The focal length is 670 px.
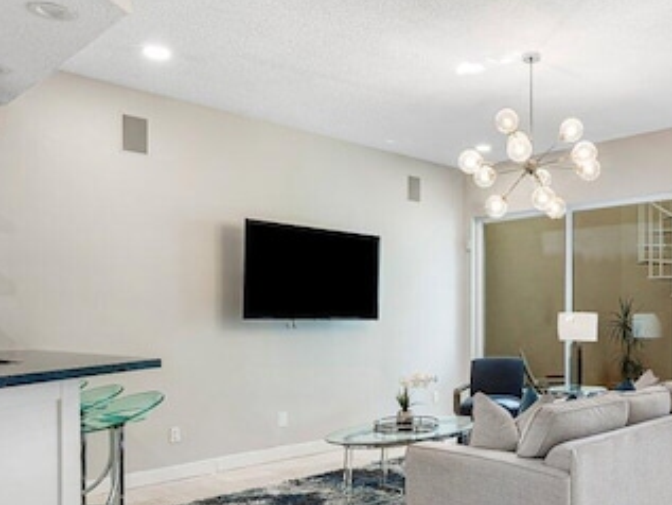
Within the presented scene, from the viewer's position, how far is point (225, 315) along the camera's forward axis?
5644 mm

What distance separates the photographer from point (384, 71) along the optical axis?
474 centimetres

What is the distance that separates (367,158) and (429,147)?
2.02 ft

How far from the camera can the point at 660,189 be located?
570 centimetres

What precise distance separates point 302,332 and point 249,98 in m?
2.00

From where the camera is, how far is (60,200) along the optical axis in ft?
16.3

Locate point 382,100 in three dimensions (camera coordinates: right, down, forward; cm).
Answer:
(40, -117, 536)

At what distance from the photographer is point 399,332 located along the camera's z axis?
680 cm

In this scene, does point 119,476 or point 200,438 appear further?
point 200,438

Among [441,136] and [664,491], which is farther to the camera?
[441,136]

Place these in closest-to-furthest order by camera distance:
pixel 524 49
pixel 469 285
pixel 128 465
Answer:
pixel 524 49
pixel 128 465
pixel 469 285

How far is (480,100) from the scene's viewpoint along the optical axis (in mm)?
5231

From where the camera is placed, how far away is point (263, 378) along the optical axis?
578 cm

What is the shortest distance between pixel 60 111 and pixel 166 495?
269cm

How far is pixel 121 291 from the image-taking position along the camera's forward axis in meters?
5.17

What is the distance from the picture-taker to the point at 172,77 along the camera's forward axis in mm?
5107

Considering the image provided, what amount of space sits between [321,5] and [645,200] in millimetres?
3667

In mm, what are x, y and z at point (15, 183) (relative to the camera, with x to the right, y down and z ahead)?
(-1985, -408, 4818)

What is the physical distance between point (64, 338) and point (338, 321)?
7.52ft

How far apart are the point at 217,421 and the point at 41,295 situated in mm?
1560

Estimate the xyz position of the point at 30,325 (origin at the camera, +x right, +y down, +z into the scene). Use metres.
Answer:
(-1.93, 0.51, 4.79)

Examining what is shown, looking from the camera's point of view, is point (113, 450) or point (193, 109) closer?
point (113, 450)

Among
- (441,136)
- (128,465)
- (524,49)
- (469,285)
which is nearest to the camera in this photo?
(524,49)
